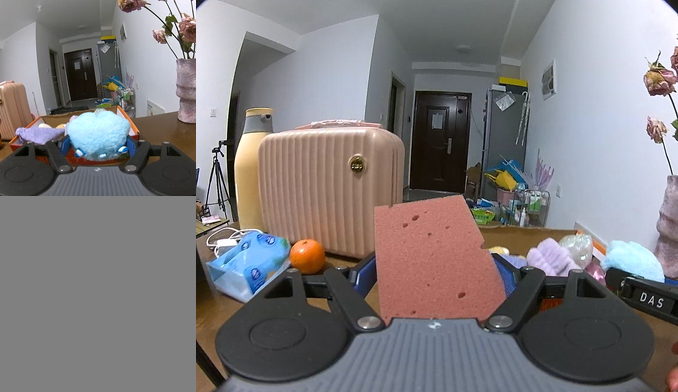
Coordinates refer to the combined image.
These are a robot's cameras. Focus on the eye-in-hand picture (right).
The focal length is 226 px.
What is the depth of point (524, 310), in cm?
6.5
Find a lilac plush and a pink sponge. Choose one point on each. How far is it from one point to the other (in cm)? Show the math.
Lilac plush: pixel (548, 259), depth ≈ 27.2 cm
Pink sponge: pixel (431, 256), depth ≈ 12.6 cm
Gap across the image ≈ 16.2 cm
Depth gap = 27.2 − 12.6 = 14.6 cm
Distance = √(gap across the image² + depth gap²) = √(16.2² + 14.6²) = 21.8 cm
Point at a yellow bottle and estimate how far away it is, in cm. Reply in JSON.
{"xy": [248, 168], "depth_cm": 38.5}
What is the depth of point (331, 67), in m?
2.31
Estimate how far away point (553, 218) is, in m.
1.68
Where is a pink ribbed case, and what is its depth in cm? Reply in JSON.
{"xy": [328, 193], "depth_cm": 35.5}
